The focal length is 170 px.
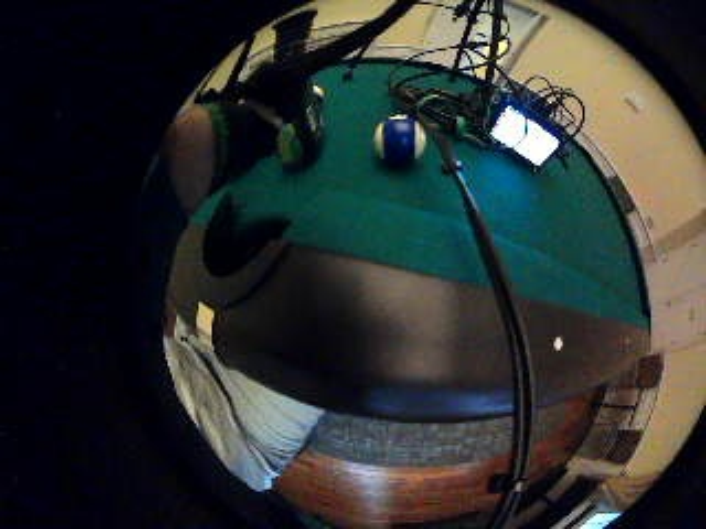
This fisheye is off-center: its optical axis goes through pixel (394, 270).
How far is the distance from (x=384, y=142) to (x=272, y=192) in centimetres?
14.6

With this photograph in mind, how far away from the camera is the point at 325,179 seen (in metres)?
0.17

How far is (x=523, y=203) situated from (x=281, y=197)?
0.33 metres

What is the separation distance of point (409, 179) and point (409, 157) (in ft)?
0.09

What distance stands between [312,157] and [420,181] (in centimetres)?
15.4

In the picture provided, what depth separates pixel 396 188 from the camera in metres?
0.18

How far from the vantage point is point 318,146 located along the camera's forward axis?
19.7cm

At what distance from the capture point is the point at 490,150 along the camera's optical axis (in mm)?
235

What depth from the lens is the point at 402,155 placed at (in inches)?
6.50

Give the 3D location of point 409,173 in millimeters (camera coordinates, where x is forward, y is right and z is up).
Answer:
(194, 18, 125)

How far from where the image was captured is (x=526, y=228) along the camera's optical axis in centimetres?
18.2

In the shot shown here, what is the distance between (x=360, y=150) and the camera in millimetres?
201

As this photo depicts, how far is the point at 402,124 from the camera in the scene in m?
0.15

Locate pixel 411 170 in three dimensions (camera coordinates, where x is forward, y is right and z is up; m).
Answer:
(0.196, 0.022, 0.130)

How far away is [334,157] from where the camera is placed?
191mm

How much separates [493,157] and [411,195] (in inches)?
7.83

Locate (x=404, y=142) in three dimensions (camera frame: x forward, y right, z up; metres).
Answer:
(0.153, 0.011, 0.140)

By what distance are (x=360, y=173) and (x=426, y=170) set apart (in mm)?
87
